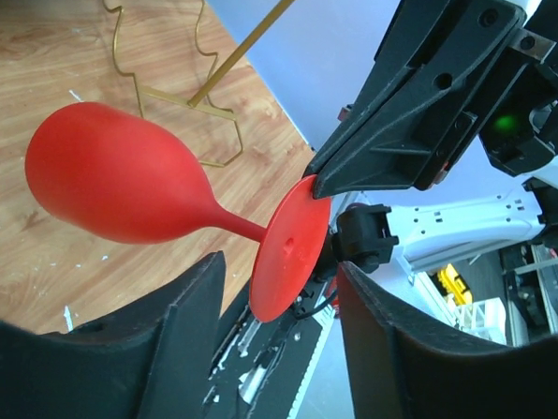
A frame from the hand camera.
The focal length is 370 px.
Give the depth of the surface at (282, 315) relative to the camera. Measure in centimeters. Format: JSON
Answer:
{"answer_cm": 50.1}
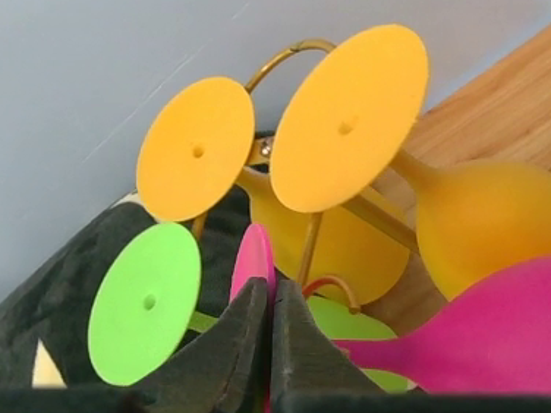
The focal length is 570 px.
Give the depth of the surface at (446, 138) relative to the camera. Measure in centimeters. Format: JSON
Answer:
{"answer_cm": 60.3}
